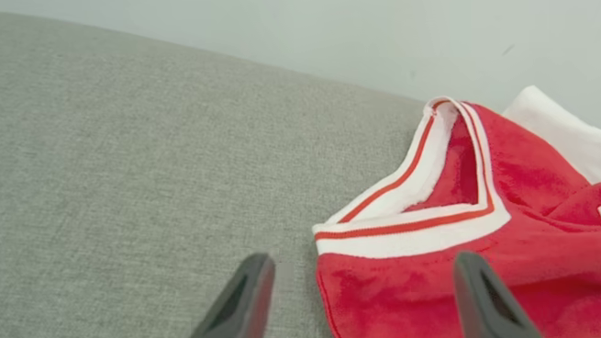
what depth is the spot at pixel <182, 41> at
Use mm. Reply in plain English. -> The z-distance from the camera to the spot at pixel <182, 41> is 638 millimetres.
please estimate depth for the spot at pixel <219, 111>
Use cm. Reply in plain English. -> The distance between the lens and the spot at pixel <219, 111> is 28.0 centimetres.
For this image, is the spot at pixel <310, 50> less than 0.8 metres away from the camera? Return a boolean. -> true
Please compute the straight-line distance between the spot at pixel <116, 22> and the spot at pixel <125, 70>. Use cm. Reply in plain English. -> Measured in 3D, the distance from the spot at pixel <116, 22> to the spot at pixel <125, 70> is 36.9 centimetres.
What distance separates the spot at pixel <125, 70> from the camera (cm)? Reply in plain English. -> The spot at pixel <125, 70> appears at a camera distance of 30.7 centimetres.
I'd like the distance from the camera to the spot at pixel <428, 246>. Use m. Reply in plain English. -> The spot at pixel <428, 246> has a depth from the camera of 0.176 metres.
